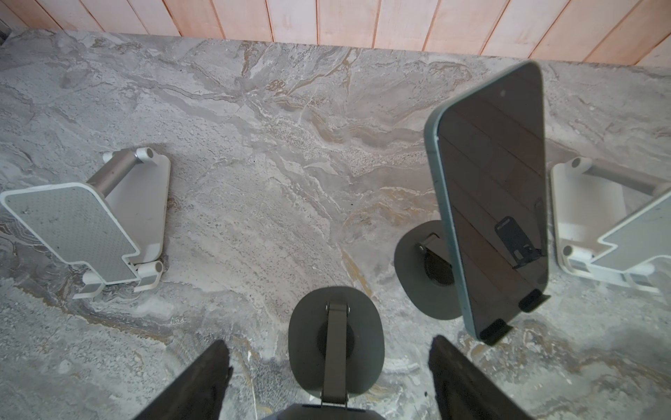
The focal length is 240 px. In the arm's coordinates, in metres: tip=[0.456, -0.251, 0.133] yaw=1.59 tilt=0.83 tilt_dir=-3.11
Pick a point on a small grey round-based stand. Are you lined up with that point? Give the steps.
Small grey round-based stand: at (423, 266)
Where the gripper would land, going straight down: (327, 334)
Gap right in the picture ≈ 0.091 m
Gap up in the picture ≈ 0.053 m
Picture right, in the arm's axes = (cos(yaw), sin(yaw)) = (cos(1.59), sin(1.59)) = (-0.019, 1.000)
Picture up, in the arm's axes = (-sin(yaw), cos(yaw)) = (-1.000, -0.019)
Move = gap right * picture right + gap up * picture up = 0.091 * (-0.019, 1.000) + 0.053 * (-1.000, -0.019) = (-0.055, 0.090) m
Goal = tip + move = (0.456, -0.251) + (-0.055, 0.090) = (0.401, -0.161) m
Length of the move = sqrt((-0.055)^2 + 0.090^2) = 0.105 m
Lined up (within 0.02 m)? 0.105 >= 0.02, so no
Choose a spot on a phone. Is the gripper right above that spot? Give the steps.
Phone: at (485, 130)
Where the gripper would land, going straight down: (327, 334)
Gap right in the picture ≈ 0.078 m
Gap up in the picture ≈ 0.092 m
Picture right, in the arm's axes = (cos(yaw), sin(yaw)) = (cos(1.59), sin(1.59)) = (-0.019, 1.000)
Picture up, in the arm's axes = (-sin(yaw), cos(yaw)) = (-1.000, -0.019)
Move = gap right * picture right + gap up * picture up = 0.078 * (-0.019, 1.000) + 0.092 * (-1.000, -0.019) = (-0.093, 0.076) m
Goal = tip + move = (0.456, -0.251) + (-0.093, 0.076) = (0.363, -0.175) m
Length of the move = sqrt((-0.093)^2 + 0.076^2) = 0.120 m
Lined up (within 0.02 m)? 0.120 >= 0.02, so no
